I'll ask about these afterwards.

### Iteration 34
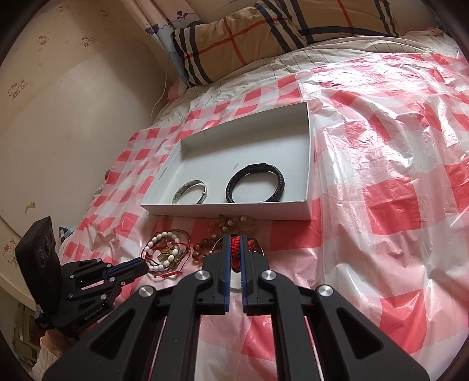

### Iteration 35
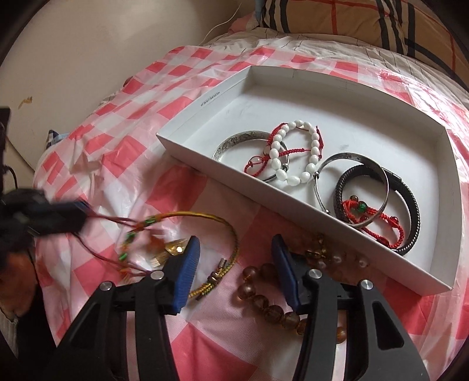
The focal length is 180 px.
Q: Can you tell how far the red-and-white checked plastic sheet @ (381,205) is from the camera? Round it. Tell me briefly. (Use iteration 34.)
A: 0.12 m.
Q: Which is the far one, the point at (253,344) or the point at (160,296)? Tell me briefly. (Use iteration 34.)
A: Farther: the point at (253,344)
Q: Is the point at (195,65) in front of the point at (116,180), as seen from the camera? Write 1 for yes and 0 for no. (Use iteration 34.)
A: 0
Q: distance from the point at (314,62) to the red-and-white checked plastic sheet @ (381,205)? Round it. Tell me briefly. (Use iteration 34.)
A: Approximately 0.59 m.
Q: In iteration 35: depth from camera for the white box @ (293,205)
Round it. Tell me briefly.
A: 0.10 m, roughly.
